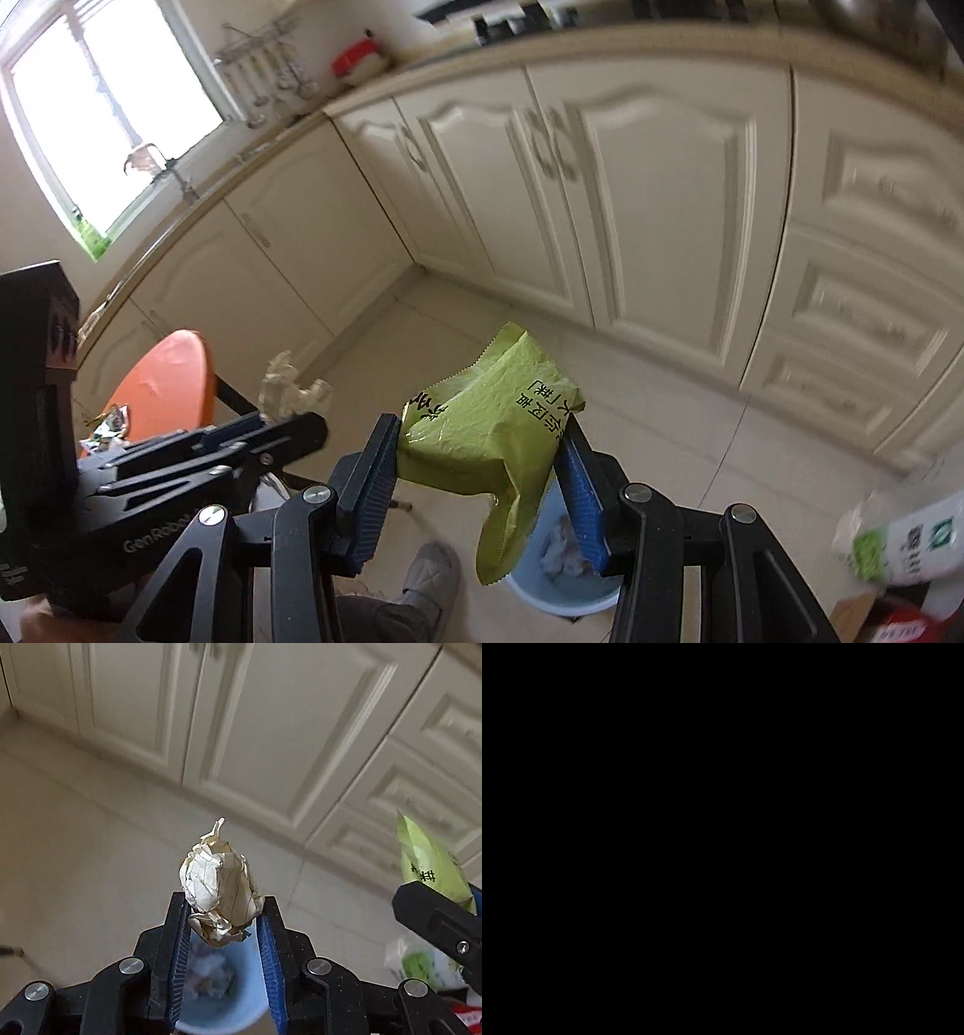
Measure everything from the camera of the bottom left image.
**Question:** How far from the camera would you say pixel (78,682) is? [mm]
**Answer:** I'd say 746 millimeters.

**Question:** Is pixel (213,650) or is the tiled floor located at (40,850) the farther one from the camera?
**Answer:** The tiled floor located at (40,850) is deeper.

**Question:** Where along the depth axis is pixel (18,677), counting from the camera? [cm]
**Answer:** The camera is 79.3 centimeters from pixel (18,677).

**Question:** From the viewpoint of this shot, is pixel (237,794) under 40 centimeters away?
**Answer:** no

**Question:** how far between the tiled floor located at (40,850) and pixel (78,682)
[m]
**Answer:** About 0.473 meters apart.

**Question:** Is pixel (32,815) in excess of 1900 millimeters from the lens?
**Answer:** no

